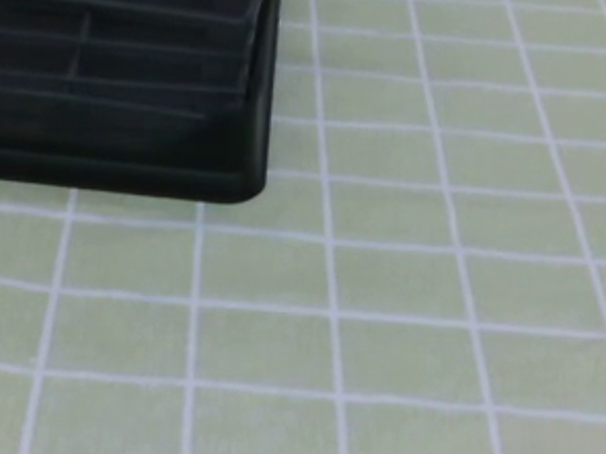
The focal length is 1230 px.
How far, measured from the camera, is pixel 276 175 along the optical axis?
1.435ft

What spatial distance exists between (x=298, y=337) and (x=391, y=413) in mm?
38

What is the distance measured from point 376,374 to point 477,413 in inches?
1.21

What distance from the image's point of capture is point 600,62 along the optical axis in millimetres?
533

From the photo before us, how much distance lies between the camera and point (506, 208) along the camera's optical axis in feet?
1.455

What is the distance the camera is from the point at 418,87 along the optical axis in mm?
497

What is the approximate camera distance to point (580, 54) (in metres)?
0.535

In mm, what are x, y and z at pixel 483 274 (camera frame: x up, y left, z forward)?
(-16, -59, 414)

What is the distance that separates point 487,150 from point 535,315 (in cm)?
8.9

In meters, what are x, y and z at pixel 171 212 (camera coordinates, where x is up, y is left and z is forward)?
(0.005, 0.044, 0.414)

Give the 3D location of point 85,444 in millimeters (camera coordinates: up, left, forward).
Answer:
(-59, 59, 330)

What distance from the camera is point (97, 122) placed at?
1.391 ft

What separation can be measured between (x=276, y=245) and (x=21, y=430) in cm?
11.5

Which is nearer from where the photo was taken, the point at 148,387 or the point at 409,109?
the point at 148,387

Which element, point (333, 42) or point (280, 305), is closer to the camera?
point (280, 305)

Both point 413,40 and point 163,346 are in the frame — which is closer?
point 163,346

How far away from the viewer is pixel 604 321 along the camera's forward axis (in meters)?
0.405

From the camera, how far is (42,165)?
41.1 cm

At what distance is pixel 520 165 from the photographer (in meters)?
0.466

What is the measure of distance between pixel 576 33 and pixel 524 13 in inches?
0.95

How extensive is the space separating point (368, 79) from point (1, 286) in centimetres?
18.8
